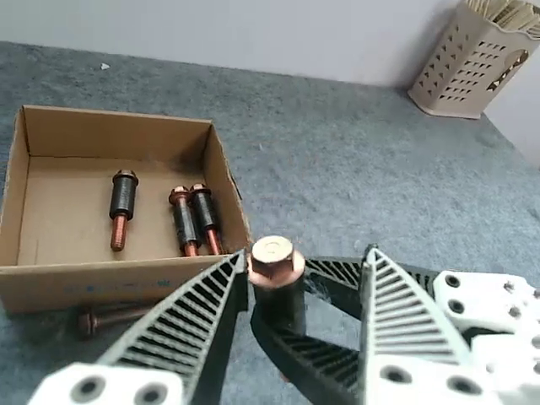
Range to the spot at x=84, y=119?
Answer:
12.2 in.
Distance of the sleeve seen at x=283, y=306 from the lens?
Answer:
5.1 in.
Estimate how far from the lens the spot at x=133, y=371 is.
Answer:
About 3.0 in from the camera.
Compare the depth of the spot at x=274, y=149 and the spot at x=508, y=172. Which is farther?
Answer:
The spot at x=508, y=172, it's more distant.
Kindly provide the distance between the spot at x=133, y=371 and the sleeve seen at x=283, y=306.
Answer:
I get 2.5 in.
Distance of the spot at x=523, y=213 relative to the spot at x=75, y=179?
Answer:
I'd say 21.8 in.
